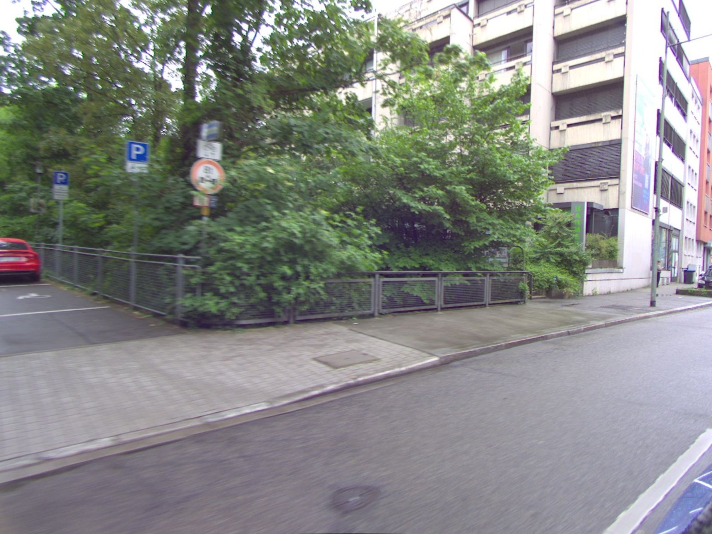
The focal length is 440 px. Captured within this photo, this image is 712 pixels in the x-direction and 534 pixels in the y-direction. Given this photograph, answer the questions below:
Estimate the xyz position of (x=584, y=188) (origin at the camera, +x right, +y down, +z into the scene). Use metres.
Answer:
(12.31, -4.04, 23.82)

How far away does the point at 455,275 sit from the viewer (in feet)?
43.2

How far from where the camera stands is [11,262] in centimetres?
1363

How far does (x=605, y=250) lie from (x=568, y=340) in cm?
1333

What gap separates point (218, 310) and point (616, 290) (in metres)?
20.1

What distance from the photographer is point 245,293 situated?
25.5 feet

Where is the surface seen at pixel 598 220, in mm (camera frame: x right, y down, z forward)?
(12183, -2246, 22224)

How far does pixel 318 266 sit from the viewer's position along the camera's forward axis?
27.1 feet

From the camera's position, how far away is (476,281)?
590 inches

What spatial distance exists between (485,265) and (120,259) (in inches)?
383

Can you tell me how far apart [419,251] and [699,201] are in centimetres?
3621

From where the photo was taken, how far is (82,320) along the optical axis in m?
8.06

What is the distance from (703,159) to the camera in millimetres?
38300

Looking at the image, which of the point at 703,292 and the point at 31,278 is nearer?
the point at 31,278

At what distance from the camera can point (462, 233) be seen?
14162 millimetres

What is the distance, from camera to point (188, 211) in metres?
9.38

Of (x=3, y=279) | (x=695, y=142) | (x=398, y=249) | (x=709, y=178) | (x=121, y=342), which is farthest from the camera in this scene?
(x=709, y=178)

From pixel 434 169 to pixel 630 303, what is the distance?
27.6 feet

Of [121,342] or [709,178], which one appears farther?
[709,178]

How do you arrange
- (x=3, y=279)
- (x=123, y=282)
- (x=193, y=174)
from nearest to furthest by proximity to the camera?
(x=193, y=174), (x=123, y=282), (x=3, y=279)

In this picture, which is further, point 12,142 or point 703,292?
point 12,142

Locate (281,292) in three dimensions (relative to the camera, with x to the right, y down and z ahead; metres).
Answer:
(-1.36, 0.45, 8.15)

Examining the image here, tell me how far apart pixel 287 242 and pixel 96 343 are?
10.8 feet
